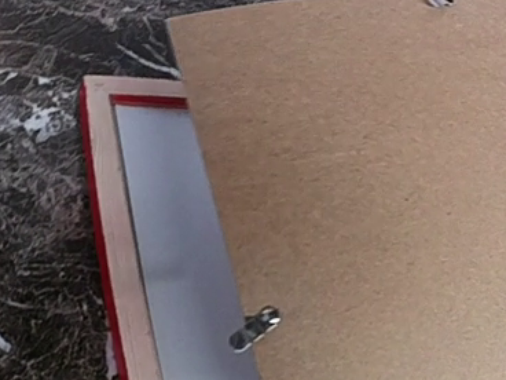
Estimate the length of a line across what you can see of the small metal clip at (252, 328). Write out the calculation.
True span: about 2.2 cm
Edges: (231, 345), (276, 310)
Apparent span = sqrt((276 - 231)^2 + (345 - 310)^2) = 57 px
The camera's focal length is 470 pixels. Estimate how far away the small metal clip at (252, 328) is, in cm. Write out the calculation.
Depth = focal length * true span / apparent span = 470 * 2.2 / 57 = 18.1 cm
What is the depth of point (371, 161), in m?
0.20
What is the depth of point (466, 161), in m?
0.20
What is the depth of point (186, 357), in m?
0.25
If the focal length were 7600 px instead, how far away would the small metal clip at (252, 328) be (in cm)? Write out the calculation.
Depth = focal length * true span / apparent span = 7600 * 2.2 / 57 = 293.3 cm
